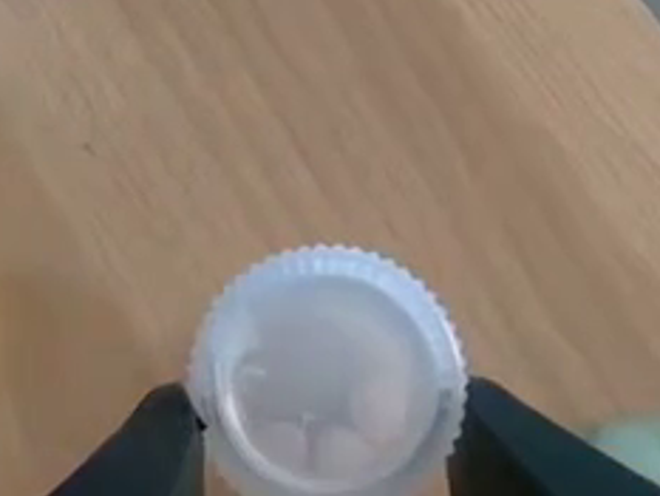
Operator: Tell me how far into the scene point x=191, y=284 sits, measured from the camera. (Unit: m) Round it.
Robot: About 0.17 meters.
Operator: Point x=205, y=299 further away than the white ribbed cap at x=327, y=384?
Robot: Yes.
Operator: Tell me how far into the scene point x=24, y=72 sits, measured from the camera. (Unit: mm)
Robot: About 173 millimeters.
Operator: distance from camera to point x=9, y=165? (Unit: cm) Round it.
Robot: About 17 centimeters.
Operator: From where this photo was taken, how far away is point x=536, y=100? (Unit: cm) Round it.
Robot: About 18 centimeters.
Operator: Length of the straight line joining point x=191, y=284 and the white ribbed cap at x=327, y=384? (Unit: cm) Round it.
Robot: About 7 centimeters.
